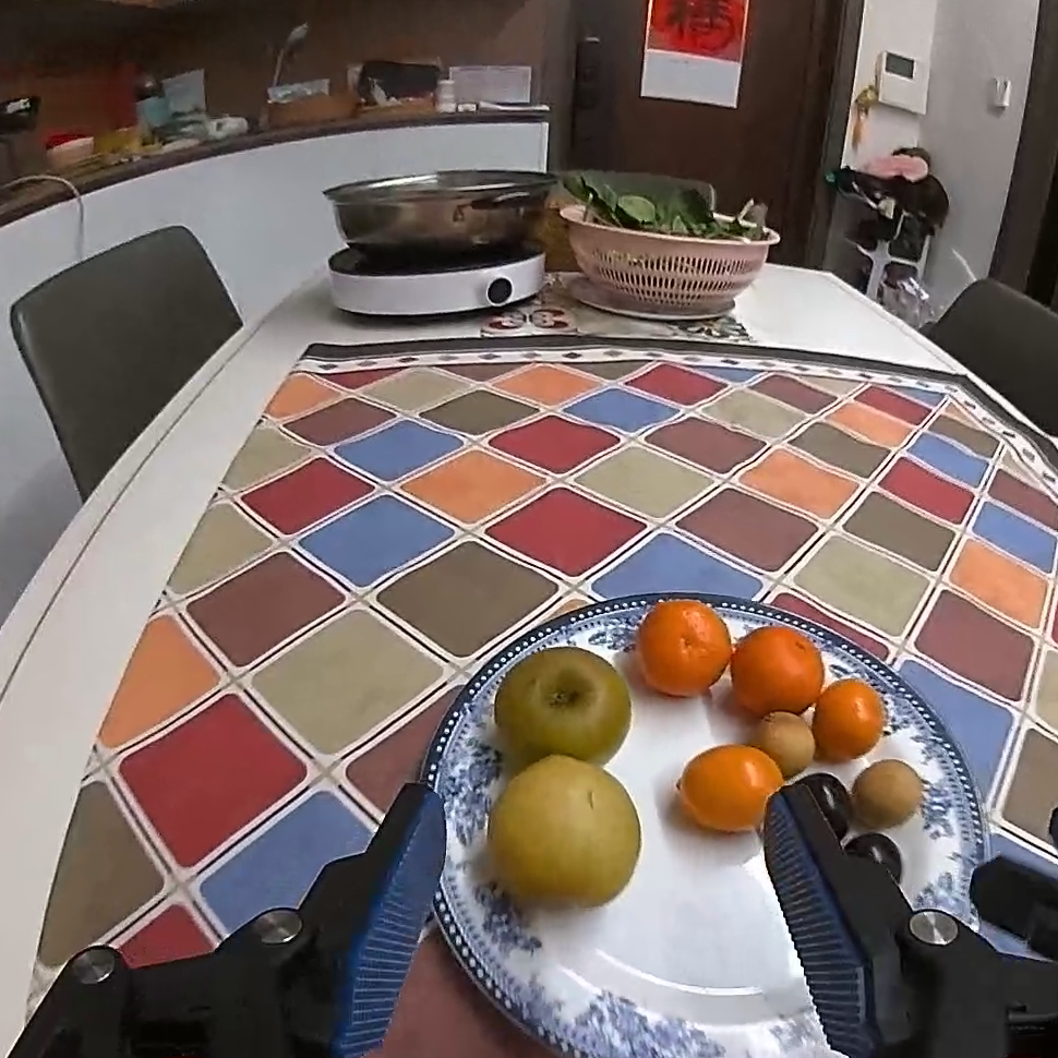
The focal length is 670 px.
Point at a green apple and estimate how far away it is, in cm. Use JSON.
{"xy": [562, 707], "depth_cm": 22.7}
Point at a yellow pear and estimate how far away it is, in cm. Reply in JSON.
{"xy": [562, 831], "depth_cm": 18.9}
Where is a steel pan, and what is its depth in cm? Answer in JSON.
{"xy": [437, 247], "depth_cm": 59.2}
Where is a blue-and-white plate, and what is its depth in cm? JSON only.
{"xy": [697, 1032], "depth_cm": 17.7}
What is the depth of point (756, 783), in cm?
22.8
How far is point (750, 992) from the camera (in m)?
0.191
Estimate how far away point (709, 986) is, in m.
0.194
